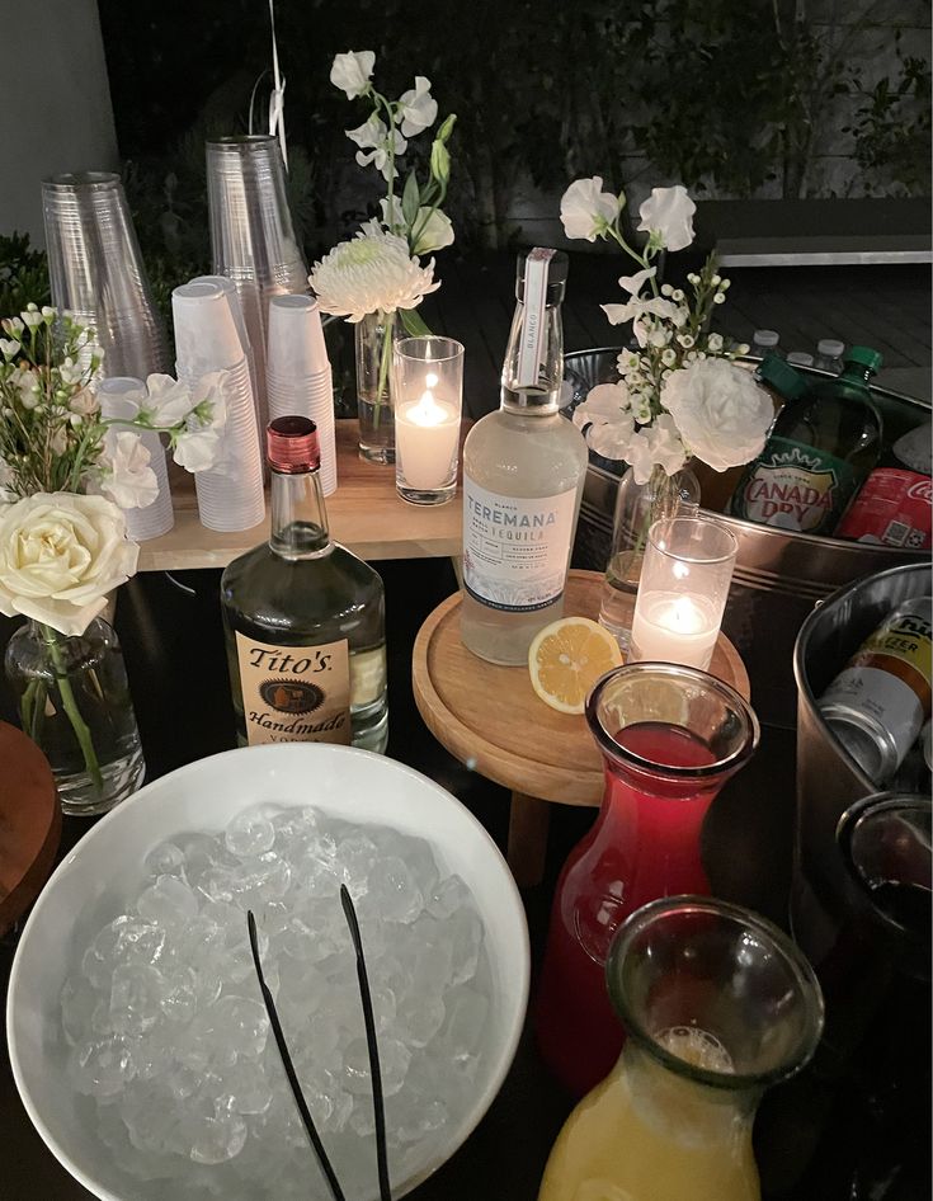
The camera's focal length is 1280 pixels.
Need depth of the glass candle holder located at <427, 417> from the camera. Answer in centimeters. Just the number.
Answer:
103.6
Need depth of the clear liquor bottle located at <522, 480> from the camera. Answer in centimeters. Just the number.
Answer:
79.8
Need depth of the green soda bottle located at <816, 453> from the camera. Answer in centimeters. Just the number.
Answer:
97.6
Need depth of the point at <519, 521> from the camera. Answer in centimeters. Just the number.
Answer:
79.3
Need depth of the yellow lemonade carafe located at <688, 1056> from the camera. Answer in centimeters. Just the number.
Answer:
57.2
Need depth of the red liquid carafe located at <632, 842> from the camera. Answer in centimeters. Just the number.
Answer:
67.0
